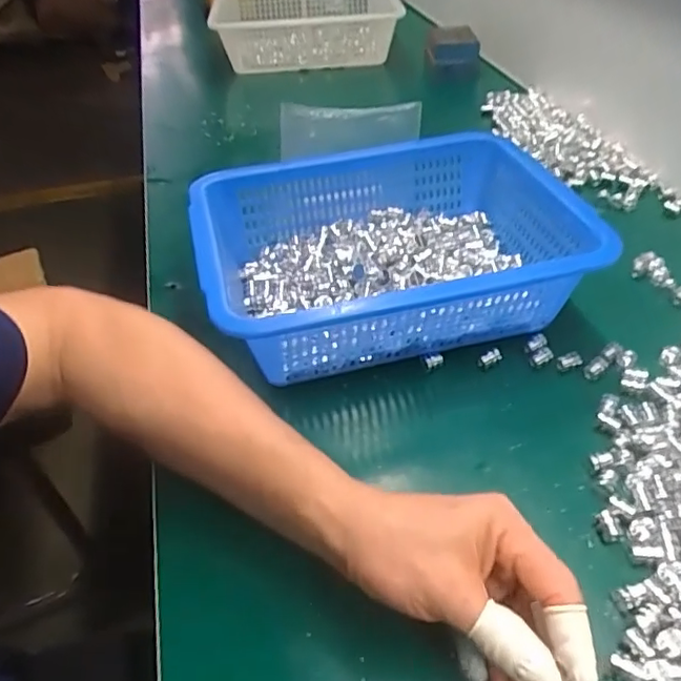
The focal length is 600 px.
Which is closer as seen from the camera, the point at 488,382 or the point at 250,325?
the point at 250,325

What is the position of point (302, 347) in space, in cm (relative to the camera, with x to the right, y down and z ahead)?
(-2.7, 0.5, 43.2)

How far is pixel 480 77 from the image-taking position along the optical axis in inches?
38.41

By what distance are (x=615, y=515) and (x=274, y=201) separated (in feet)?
1.235

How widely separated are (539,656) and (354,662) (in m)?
0.104

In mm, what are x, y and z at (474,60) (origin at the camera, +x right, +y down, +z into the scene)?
(215, -450, 971)

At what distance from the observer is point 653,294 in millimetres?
540

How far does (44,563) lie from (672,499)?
1042 mm

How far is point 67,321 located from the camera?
354 mm

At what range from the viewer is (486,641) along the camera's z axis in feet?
0.903

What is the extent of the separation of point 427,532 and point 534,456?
0.157 metres

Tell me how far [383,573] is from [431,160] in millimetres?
408

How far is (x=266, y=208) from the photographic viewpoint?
55.4 centimetres

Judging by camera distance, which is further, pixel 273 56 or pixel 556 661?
pixel 273 56

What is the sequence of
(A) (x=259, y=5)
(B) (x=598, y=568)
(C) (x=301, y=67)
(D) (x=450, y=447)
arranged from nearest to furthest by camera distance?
(B) (x=598, y=568) → (D) (x=450, y=447) → (C) (x=301, y=67) → (A) (x=259, y=5)

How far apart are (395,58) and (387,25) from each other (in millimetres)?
51

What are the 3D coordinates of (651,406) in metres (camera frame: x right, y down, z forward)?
(0.224, 0.047, 0.435)

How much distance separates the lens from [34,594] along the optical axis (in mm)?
1092

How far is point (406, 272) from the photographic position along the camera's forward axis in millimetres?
500

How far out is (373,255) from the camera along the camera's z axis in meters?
0.501

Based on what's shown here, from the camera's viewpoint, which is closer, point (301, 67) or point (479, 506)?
point (479, 506)

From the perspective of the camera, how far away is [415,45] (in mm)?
961

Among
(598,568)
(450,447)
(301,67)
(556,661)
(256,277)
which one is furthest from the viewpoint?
(301,67)
